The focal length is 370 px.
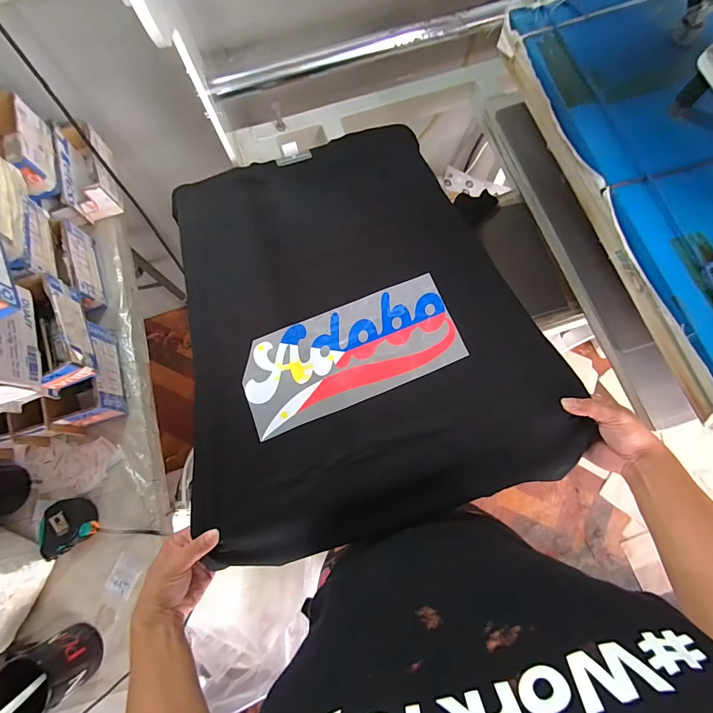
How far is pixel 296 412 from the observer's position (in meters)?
0.49

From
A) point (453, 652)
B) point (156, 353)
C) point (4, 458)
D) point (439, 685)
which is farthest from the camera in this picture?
point (156, 353)

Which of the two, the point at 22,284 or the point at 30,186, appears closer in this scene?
the point at 22,284

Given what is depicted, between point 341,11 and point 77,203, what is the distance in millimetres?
649

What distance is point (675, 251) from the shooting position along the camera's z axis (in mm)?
416

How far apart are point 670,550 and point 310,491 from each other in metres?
0.40

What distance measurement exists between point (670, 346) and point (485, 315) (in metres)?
0.21

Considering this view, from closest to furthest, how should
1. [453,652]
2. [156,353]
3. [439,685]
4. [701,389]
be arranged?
1. [439,685]
2. [453,652]
3. [701,389]
4. [156,353]

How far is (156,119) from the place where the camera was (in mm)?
737

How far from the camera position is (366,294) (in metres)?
0.54

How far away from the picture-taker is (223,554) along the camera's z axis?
18.03 inches

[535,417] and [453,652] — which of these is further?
[535,417]

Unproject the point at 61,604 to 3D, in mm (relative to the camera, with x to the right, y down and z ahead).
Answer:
(-461, 388, 575)

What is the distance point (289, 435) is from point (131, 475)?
12.76 inches

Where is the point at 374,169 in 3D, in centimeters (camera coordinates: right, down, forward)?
(3.1, -31.3, 61.5)

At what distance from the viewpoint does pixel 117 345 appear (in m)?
0.67

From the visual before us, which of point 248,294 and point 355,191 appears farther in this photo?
point 355,191

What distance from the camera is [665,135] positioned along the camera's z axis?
452mm

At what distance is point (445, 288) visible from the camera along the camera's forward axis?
1.742 ft

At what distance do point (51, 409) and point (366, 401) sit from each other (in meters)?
0.49

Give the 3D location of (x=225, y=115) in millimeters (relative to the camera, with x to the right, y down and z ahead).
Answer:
(-272, -500, 765)

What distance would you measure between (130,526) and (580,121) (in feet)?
2.86

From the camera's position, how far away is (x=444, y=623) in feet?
0.85
